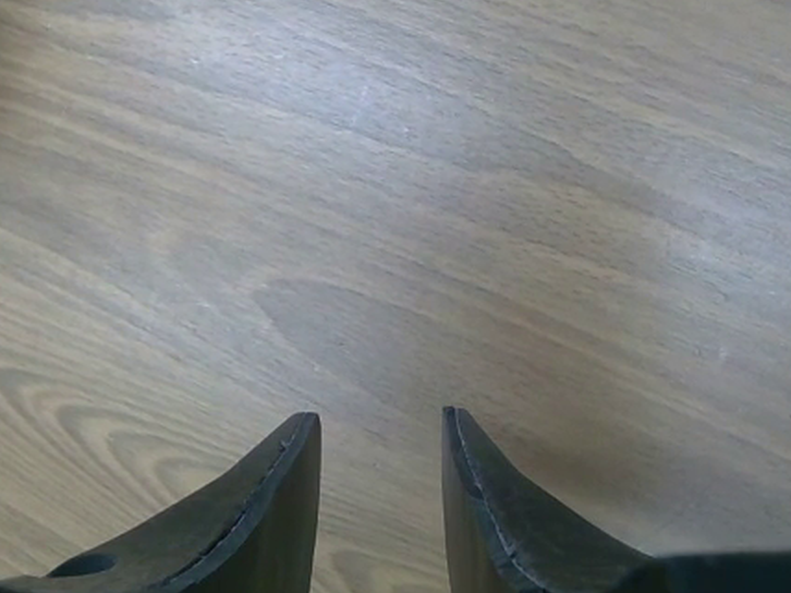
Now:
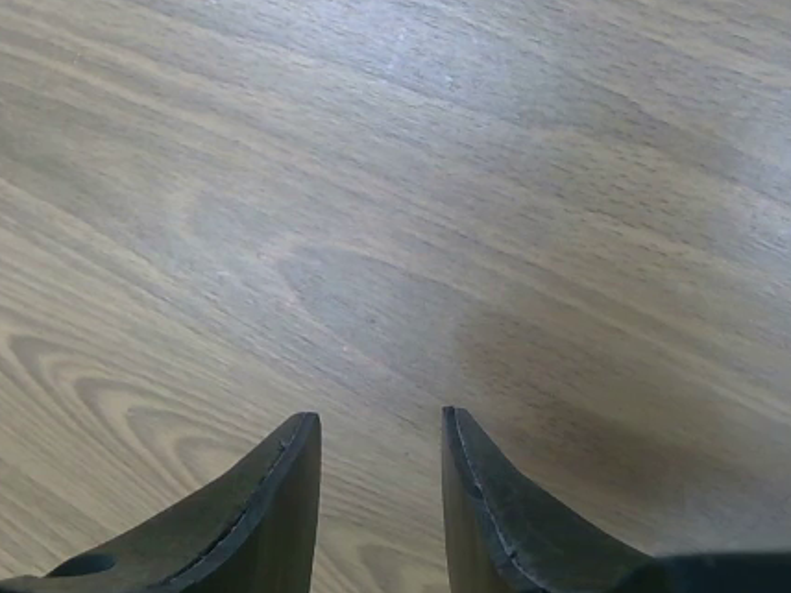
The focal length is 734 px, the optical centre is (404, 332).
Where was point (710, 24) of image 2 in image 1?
[625, 85]
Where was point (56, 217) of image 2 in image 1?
[41, 255]
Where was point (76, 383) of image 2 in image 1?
[58, 411]
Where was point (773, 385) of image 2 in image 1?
[691, 388]
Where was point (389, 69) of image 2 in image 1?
[353, 121]
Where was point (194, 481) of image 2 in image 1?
[174, 500]
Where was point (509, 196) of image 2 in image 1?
[460, 230]
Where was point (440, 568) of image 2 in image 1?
[407, 568]
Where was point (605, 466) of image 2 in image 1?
[551, 466]
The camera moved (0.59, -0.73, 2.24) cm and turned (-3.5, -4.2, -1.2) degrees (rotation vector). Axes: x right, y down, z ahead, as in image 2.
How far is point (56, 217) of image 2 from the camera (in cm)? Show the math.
Match in image 1: (41, 255)
Lens distortion: small
Corrected for the turn = (41, 255) rotated by (3.5, 4.2, 1.2) degrees = (105, 206)
Shift in x = 105 − 56 = 49 px
Pixels from centre = 105 − 404 = -299 px
Depth = (focal length × move right − pixels from centre × move ahead) / shift = (734 × 0.59 − (-299) × 2.24) / 49 = (433.06 − (-669.76)) / 49 = 1102.82 / 49 = 22.5 cm
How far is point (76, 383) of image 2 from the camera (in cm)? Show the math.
Match in image 1: (58, 411)
Lens distortion: small
Corrected for the turn = (58, 411) rotated by (3.5, 4.2, 1.2) degrees = (122, 358)
Shift in x = 122 − 76 = 46 px
Pixels from centre = 122 − 404 = -282 px
Depth = (focal length × move right − pixels from centre × move ahead) / shift = (734 × 0.59 − (-282) × 2.24) / 46 = (433.06 − (-631.68)) / 46 = 1064.74 / 46 = 23.1 cm
